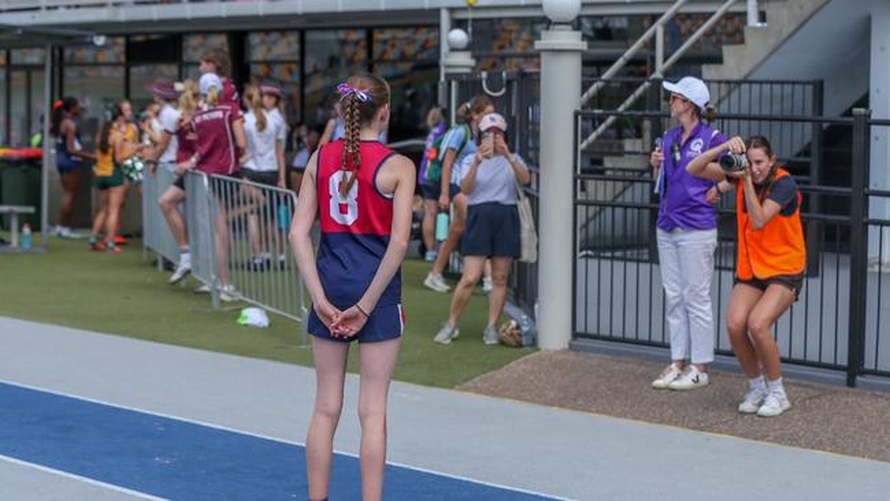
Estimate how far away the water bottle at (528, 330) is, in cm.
1160.2
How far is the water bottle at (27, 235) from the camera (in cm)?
1864.1
